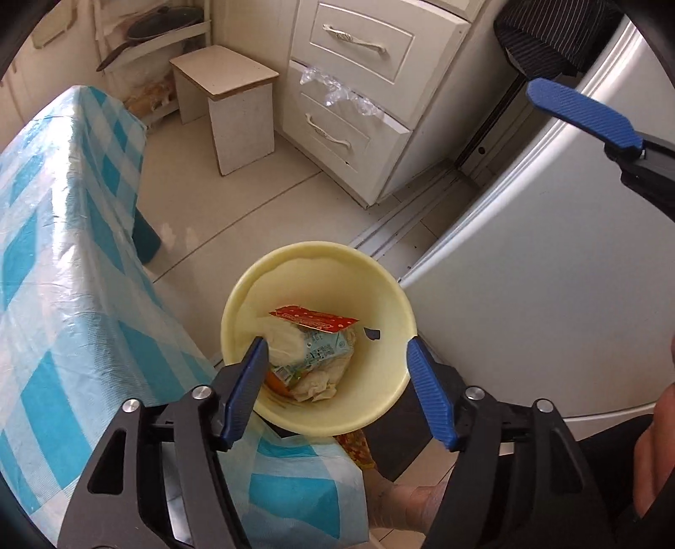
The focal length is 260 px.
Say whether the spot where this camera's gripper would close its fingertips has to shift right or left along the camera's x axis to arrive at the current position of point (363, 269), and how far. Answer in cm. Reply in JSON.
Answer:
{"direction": "right", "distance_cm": 3.5}

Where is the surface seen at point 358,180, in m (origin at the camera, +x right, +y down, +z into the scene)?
(0.049, -0.206, 0.545)

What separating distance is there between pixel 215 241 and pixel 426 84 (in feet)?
1.72

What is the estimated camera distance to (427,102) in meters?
0.32

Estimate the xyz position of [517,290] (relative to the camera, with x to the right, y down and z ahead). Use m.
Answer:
(0.215, 0.020, 0.254)

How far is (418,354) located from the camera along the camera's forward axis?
101mm

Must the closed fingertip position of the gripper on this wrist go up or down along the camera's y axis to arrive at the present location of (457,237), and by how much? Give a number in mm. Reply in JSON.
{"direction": "up", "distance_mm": 78}

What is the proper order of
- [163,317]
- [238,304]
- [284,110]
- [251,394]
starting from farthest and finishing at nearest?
[284,110], [238,304], [163,317], [251,394]

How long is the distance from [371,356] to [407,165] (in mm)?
388

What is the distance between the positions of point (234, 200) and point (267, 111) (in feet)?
0.80

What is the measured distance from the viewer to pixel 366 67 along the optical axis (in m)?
0.33

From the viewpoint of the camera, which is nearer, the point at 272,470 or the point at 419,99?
the point at 272,470

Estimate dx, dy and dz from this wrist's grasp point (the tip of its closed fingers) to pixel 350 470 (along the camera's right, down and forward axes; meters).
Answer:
(0.012, 0.120, 0.031)

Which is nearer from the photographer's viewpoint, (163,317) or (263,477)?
(263,477)

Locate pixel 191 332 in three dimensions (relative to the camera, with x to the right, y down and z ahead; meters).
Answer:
(-0.296, 0.120, 0.466)

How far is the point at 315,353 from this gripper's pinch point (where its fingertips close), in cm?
27.5

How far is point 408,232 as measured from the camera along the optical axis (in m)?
0.68

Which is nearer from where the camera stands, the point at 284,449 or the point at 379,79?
the point at 284,449

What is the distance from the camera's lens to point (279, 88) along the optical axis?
19.89 inches

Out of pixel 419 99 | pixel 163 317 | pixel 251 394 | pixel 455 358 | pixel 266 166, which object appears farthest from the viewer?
pixel 266 166

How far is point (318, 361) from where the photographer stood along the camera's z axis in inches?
15.47

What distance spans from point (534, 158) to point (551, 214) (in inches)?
2.07

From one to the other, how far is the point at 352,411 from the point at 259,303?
0.576 ft

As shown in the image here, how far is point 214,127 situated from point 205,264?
0.32 meters

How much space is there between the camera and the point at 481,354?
15.00 inches

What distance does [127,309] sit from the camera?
12.1 cm

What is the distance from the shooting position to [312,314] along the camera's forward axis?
0.42 meters
